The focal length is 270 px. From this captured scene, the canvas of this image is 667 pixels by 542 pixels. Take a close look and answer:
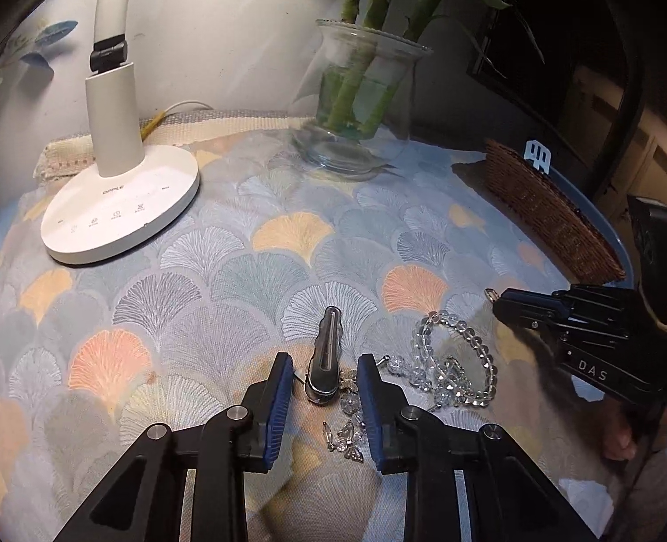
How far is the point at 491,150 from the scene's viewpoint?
309 mm

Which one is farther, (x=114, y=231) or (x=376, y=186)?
(x=376, y=186)

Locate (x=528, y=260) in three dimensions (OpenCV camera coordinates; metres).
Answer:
(0.224, -0.017, 0.253)

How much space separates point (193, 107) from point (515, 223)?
440 mm

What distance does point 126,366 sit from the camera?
0.102 metres

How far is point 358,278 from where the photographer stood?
0.176 m

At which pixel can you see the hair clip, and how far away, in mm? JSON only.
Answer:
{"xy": [325, 355], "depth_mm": 129}

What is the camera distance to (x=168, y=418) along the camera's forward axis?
93 millimetres

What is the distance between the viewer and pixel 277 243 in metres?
0.181

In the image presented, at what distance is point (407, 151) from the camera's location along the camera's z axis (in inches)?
13.72

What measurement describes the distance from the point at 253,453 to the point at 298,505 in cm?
5.5

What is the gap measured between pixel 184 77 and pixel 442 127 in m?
0.437

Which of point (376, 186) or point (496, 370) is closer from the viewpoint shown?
point (496, 370)

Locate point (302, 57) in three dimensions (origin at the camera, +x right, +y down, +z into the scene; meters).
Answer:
(-0.036, -0.272, 0.264)

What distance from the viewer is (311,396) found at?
0.115 m

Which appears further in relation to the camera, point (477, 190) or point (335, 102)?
point (477, 190)

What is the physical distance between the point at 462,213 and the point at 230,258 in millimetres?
244

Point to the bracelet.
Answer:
[457,364]

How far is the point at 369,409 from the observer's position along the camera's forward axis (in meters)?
0.084
